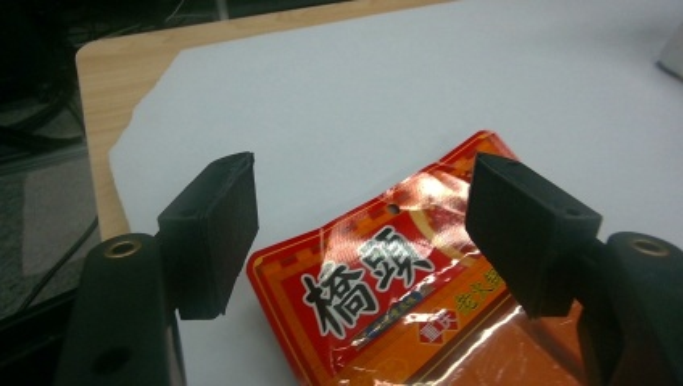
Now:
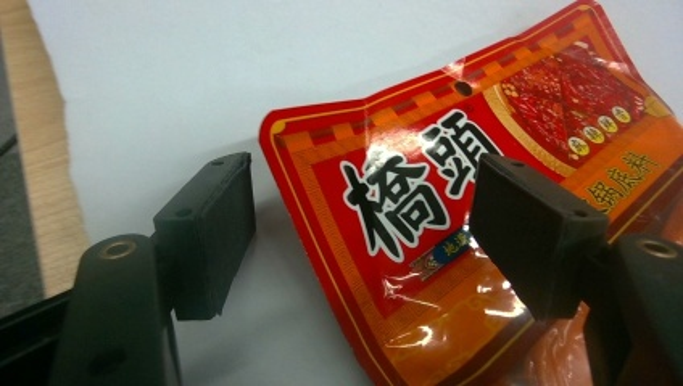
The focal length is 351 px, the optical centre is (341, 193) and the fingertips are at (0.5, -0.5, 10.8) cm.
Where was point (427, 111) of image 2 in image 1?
[365, 230]
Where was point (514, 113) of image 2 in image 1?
[431, 222]
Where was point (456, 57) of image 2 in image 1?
[394, 182]
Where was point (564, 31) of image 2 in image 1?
[471, 154]
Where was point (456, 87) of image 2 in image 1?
[388, 208]
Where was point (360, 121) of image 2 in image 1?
[317, 244]
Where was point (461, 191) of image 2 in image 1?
[387, 285]
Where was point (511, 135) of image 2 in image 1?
[427, 240]
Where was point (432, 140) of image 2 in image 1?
[367, 251]
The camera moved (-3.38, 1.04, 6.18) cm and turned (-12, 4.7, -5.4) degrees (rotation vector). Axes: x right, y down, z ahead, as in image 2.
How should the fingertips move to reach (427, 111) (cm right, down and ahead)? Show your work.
Match in image 1: (365, 230)
Lens distortion: small
With the camera's turn undone = (365, 230) rotated by (12, -4.7, 5.4) degrees = (336, 157)
Disparity in x = 336 - 427 = -91 px
Pixels from centre = 336 - 341 = -5 px
Depth = (focal length * move right - pixels from centre * move ahead) / disparity = (351 * (-3.38) - (-5) * 6.18) / (-91) = (-1186.38 - (-30.9)) / (-91) = -1155.48 / (-91) = 12.7 cm
Right of the camera = (x - centre x) * depth / focal length = (427 - 341) * 12.7 / 351 = 3.1 cm
Down from the camera = (y - centre y) * depth / focal length = (111 - 193) * 12.7 / 351 = -3.0 cm
Offset = (right, down, depth) - fingertips = (3.1, -3.0, 12.7) - (0.5, -0.5, 10.8) = (2.6, -2.5, 1.9) cm
Would closing now pinch that exact spot? no
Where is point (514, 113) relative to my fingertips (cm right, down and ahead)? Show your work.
Match in image 1: (431, 222)
Lens distortion: small
With the camera's turn undone = (431, 222) rotated by (12, -4.7, 5.4) degrees = (401, 155)
Disparity in x = 401 - 514 = -113 px
Pixels from centre = 401 - 341 = 60 px
Depth = (focal length * move right - pixels from centre * move ahead) / disparity = (351 * (-3.38) - 60 * 6.18) / (-113) = (-1186.38 - 370.8) / (-113) = -1557.18 / (-113) = 13.8 cm
Right of the camera = (x - centre x) * depth / focal length = (514 - 341) * 13.8 / 351 = 6.8 cm
Down from the camera = (y - centre y) * depth / focal length = (113 - 193) * 13.8 / 351 = -3.1 cm
Offset = (right, down, depth) - fingertips = (6.8, -3.1, 13.8) - (0.5, -0.5, 10.8) = (6.3, -2.6, 3.0) cm
Would closing now pinch that exact spot? no
